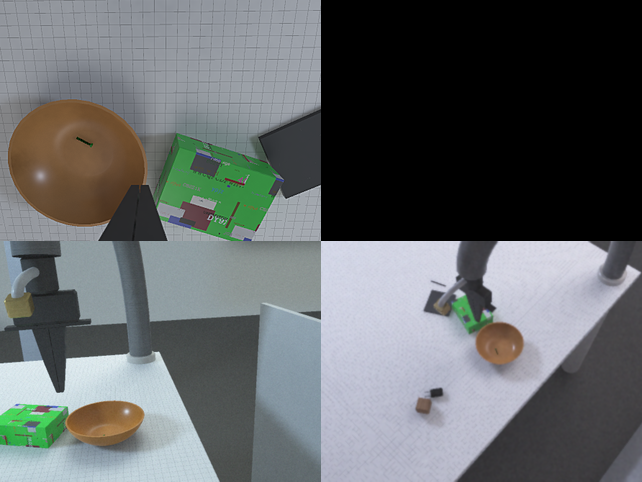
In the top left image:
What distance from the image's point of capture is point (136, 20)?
22.4 cm

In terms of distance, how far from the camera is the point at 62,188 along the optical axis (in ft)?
0.862

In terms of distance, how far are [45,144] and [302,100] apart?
0.920ft

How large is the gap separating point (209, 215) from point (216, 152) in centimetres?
6.5

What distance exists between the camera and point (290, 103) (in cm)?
24.8

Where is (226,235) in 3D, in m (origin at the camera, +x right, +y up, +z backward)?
(0.070, -0.121, -0.247)

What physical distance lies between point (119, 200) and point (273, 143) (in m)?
0.179

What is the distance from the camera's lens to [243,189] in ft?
0.760

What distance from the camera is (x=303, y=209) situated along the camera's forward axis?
285 millimetres

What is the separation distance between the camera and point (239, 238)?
0.248m

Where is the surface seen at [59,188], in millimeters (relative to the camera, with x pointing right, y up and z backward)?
(-115, -78, -262)

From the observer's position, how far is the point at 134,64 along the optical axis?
0.237 metres

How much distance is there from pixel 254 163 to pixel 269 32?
134 millimetres

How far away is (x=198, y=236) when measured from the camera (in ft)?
0.975

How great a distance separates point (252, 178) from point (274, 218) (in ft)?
0.333

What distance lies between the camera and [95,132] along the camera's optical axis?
25.3cm

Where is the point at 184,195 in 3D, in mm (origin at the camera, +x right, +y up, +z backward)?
(23, -75, -234)
